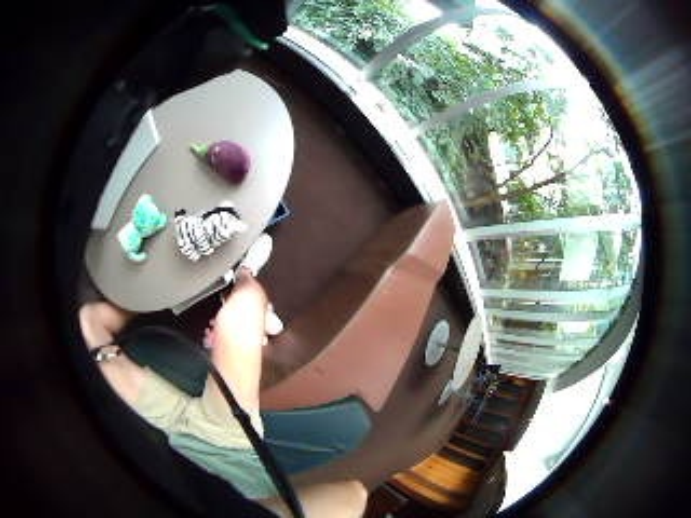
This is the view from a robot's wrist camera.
which one closer to camera, the spot at pixel (277, 124) or the spot at pixel (320, 372)? Answer: spot at pixel (277, 124)
Say which is more distant from the camera: the spot at pixel (415, 262) or the spot at pixel (396, 128). Answer: spot at pixel (396, 128)
What depth does the camera see the spot at pixel (378, 236) at? (Unit: mm) Digits only. Answer: 1113
Does the spot at pixel (242, 124) lie beyond 800 millimetres of the camera? Reply YES or NO. Answer: NO
Find the distance between the spot at pixel (435, 227) and the camera. (Unit: mm) Digits only. Answer: 890
How far is the spot at pixel (320, 372) from the spot at pixel (277, 124)? (Unit: mm) Digits only. Answer: 870
